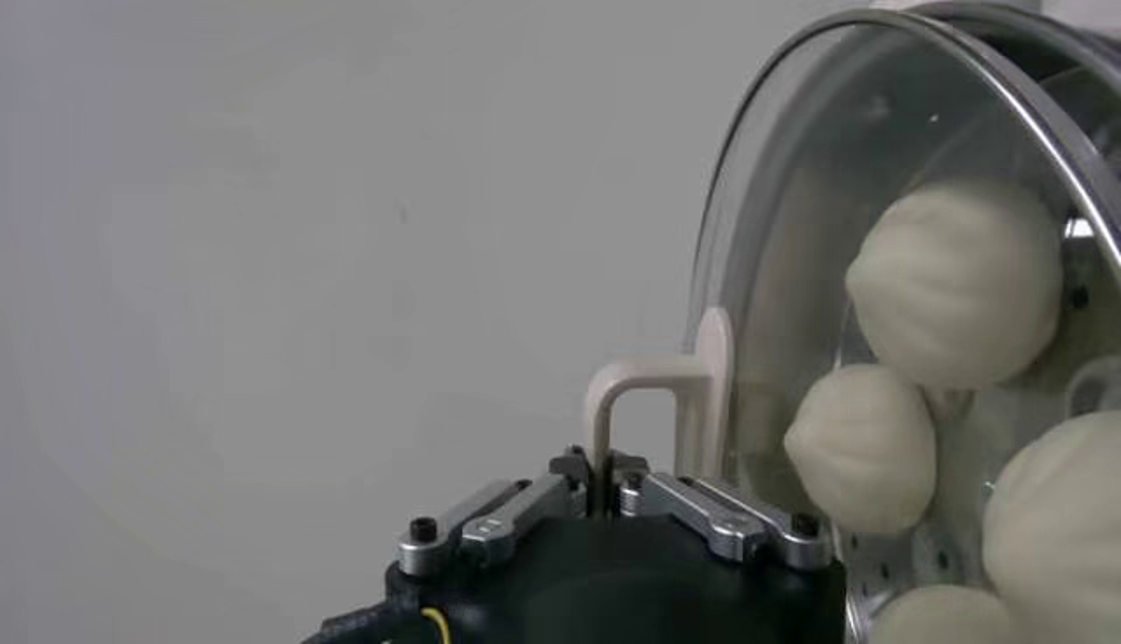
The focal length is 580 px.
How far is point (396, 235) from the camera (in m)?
0.514
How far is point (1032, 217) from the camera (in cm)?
18.4
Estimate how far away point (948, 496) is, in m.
0.235
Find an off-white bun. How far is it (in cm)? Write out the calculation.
Location: (859, 443)
Edge pixels: (829, 374), (906, 527)
Span in the image = √((906 − 829)² + (527 − 374)²) = 171 px
Physical span ≈ 7.2 cm
Depth = focal length × physical span ÷ span in the image = 580 × 7.2 ÷ 171 = 24.4 cm
